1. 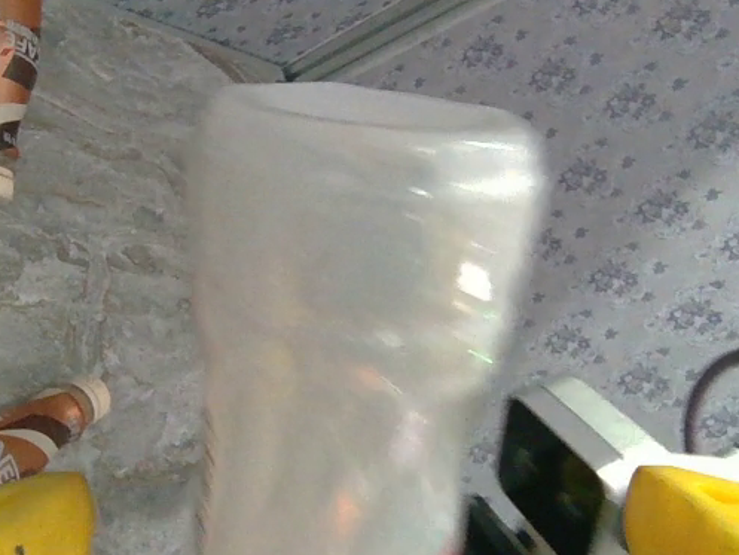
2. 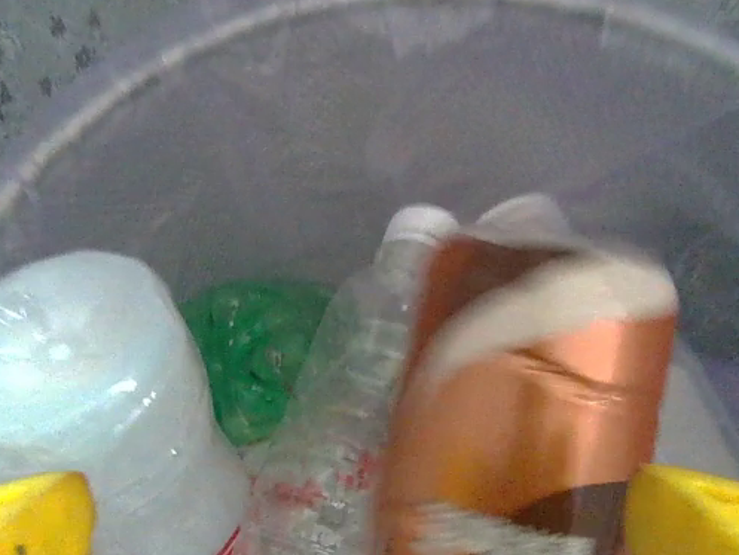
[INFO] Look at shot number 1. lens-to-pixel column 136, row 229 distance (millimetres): 468
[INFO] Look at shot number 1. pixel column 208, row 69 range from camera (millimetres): 603
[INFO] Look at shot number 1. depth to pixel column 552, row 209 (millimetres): 662
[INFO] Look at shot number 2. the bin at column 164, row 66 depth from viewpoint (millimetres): 154
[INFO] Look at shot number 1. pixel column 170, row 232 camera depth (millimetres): 499
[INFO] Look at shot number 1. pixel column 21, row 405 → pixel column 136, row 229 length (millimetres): 183
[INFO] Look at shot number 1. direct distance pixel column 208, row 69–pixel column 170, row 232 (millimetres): 206
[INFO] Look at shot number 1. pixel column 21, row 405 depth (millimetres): 324
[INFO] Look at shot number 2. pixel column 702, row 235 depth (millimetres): 195
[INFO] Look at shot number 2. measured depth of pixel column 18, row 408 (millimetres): 110
